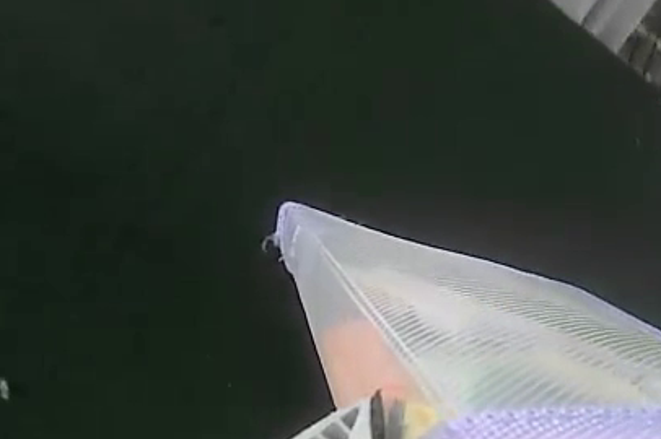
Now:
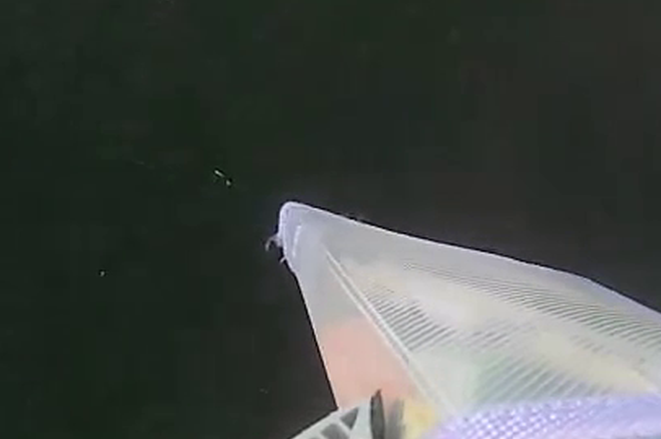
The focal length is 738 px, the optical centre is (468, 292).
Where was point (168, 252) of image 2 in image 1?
[278, 362]
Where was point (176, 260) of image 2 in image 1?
[283, 371]
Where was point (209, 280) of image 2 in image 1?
[306, 394]
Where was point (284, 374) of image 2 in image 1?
out of view
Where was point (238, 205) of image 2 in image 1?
hidden
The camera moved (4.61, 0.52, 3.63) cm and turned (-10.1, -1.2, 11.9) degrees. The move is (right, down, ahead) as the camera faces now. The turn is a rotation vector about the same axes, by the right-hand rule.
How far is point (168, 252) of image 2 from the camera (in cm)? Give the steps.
Match in image 1: (278, 362)
Lens distortion: small
Without the rotation = (278, 362) rotated by (10.1, 1.2, -11.9) degrees = (300, 268)
Disparity in x = 300 - 168 = 132 px
Pixels from centre = 300 - 468 = -168 px
Depth = (focal length · move right - pixels from centre · move ahead) / disparity = (738 · 4.61 - (-168) · 3.63) / 132 = (3402.18 - (-609.84)) / 132 = 4012.02 / 132 = 30.4 cm
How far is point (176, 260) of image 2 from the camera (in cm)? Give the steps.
Match in image 1: (283, 371)
Lens distortion: small
Without the rotation = (283, 371) rotated by (10.1, 1.2, -11.9) degrees = (307, 276)
Disparity in x = 307 - 176 = 131 px
Pixels from centre = 307 - 468 = -161 px
Depth = (focal length · move right - pixels from centre · move ahead) / disparity = (738 · 4.61 - (-161) · 3.63) / 131 = (3402.18 - (-584.43)) / 131 = 3986.61 / 131 = 30.4 cm
